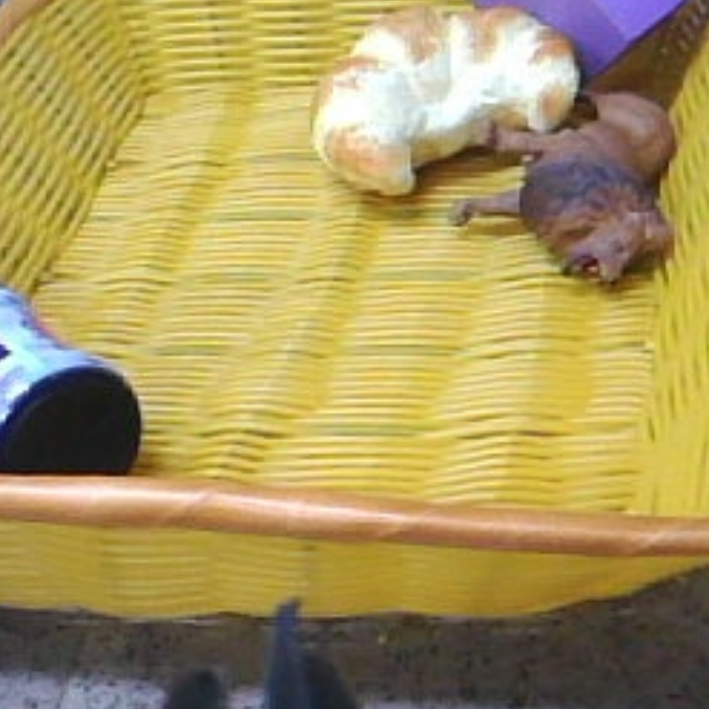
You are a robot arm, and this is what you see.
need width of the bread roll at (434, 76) approximately 2.3 in
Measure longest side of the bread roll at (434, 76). approximately 3.8 in
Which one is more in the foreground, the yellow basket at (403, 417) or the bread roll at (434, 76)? the yellow basket
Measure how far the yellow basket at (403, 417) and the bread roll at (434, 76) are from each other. approximately 6.2 in
